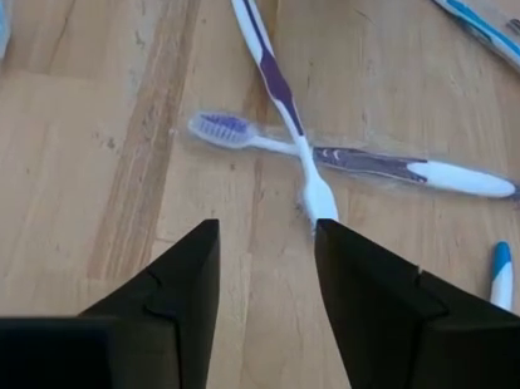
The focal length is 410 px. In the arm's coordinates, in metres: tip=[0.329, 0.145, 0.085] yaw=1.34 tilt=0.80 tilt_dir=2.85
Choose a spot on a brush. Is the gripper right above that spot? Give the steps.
Brush: at (317, 193)
Spot straight below the gripper: (239, 284)
Error right in the image ≈ 0.040 m
Error up in the image ≈ 0.045 m
Image right, in the arm's axes = (cos(yaw), sin(yaw)) = (cos(1.34), sin(1.34)) = (0.229, 0.973)
Image up, in the arm's axes = (-sin(yaw), cos(yaw)) = (-0.973, 0.229)
Move = error right × image right + error up × image up = 0.040 × (0.229, 0.973) + 0.045 × (-0.973, 0.229) = (-0.035, 0.049) m
New position = tip + move = (0.329, 0.145) + (-0.035, 0.049) = (0.294, 0.194) m
Length of the move = √((-0.035)² + 0.049²) = 0.060 m
Lined up (within 0.02 m)? 0.060 ≥ 0.02, so no
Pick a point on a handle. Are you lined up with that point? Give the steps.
Handle: at (249, 19)
Spot straight below the gripper: (239, 284)
Error right in the image ≈ 0.008 m
Error up in the image ≈ 0.155 m
Image right, in the arm's axes = (cos(yaw), sin(yaw)) = (cos(1.34), sin(1.34)) = (0.229, 0.973)
Image up, in the arm's axes = (-sin(yaw), cos(yaw)) = (-0.973, 0.229)
Move = error right × image right + error up × image up = 0.008 × (0.229, 0.973) + 0.155 × (-0.973, 0.229) = (-0.149, 0.043) m
New position = tip + move = (0.329, 0.145) + (-0.149, 0.043) = (0.180, 0.188) m
Length of the move = √((-0.149)² + 0.043²) = 0.155 m
Lined up (within 0.02 m)? 0.155 ≥ 0.02, so no
